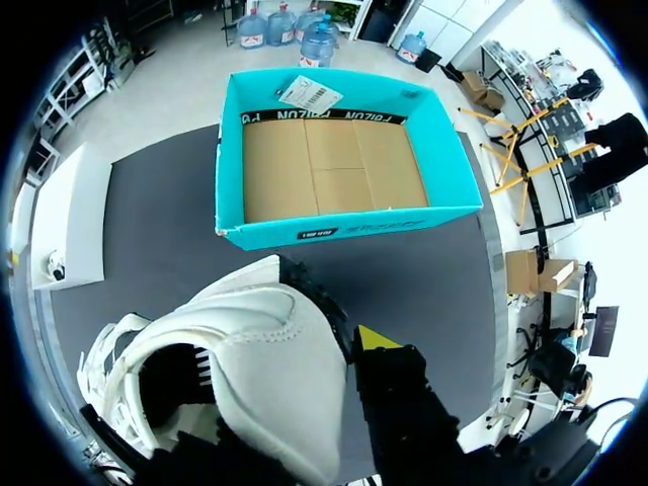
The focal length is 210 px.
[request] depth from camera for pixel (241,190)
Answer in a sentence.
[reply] Seen from the camera, pixel (241,190) lies at a depth of 34.0 centimeters.
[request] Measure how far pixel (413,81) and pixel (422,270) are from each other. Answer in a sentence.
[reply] Measured point to point, pixel (413,81) and pixel (422,270) are 226.1 centimeters apart.
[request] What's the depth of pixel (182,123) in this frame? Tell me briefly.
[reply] Pixel (182,123) is at a depth of 104.3 centimeters.
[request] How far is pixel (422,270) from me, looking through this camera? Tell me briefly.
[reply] The image puts pixel (422,270) at a depth of 43.5 centimeters.
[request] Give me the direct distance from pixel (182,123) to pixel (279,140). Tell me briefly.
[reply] The Euclidean distance from pixel (182,123) to pixel (279,140) measures 141.6 centimeters.
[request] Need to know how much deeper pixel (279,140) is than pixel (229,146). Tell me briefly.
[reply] Relative to pixel (229,146), pixel (279,140) is further back by 13.3 centimeters.
